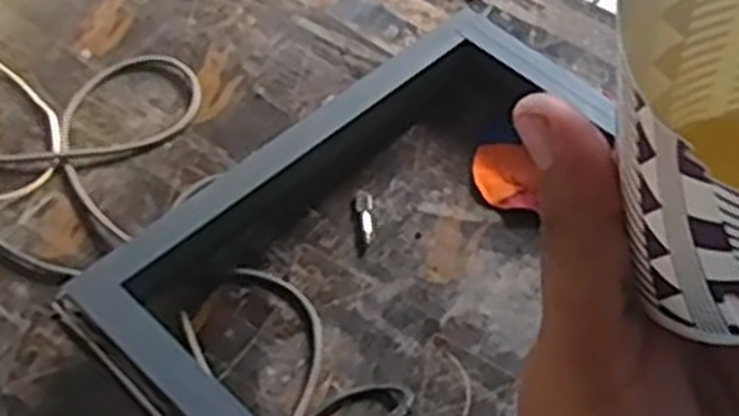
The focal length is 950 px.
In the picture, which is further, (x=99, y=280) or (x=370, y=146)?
(x=370, y=146)

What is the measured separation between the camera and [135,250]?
0.86 metres

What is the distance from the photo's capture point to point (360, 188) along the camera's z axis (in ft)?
3.20

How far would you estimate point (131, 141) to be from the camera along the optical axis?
1.06 m

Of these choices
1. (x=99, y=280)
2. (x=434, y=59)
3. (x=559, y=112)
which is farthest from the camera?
(x=434, y=59)

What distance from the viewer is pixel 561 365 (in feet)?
0.65

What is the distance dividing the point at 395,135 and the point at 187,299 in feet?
0.86

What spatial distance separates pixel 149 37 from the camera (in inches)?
45.13

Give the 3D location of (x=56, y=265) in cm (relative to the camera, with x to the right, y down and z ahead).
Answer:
(-30.0, 5.9, 99.8)

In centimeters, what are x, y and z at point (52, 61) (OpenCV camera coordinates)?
(-34.3, -16.0, 115.0)

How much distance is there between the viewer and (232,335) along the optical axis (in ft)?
2.99

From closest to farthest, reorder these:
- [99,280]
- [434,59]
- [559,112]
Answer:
[559,112], [99,280], [434,59]

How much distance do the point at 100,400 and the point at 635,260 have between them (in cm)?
78.5

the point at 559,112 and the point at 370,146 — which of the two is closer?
the point at 559,112

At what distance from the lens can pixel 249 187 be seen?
0.94 metres

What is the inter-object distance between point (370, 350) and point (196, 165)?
294 mm

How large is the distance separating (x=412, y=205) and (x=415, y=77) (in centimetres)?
13.1

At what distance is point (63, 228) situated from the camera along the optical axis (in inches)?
40.11

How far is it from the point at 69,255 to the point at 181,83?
224 mm

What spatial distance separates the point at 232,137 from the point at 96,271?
25.3 cm

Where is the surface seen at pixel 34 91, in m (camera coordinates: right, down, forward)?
(-0.356, -0.123, 1.128)

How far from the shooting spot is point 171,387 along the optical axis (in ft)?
2.50
